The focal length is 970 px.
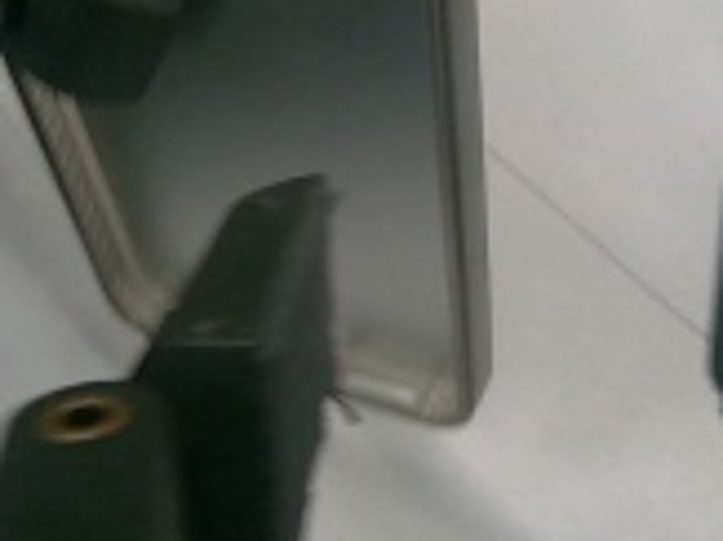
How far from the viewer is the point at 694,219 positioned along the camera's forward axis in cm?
21.9

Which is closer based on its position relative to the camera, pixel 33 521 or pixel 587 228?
pixel 33 521

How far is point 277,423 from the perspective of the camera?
2.94 inches

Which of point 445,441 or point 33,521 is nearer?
point 33,521

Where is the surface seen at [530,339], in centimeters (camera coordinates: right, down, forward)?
(3.8, 1.5, 21.5)

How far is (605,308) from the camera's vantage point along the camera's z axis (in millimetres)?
214

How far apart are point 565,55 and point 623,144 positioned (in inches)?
1.31

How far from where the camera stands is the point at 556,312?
21.6 cm

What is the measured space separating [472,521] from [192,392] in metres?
0.14

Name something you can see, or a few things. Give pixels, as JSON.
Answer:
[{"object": "case", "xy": [352, 55]}]

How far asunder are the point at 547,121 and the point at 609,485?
3.71 inches

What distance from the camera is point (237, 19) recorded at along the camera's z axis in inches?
5.78

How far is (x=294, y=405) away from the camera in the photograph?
80 mm

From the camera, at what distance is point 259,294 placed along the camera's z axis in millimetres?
81

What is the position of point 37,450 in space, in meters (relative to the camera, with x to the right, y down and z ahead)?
(-0.022, 0.012, 0.068)

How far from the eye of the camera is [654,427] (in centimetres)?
19.8

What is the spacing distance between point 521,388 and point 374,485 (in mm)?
38
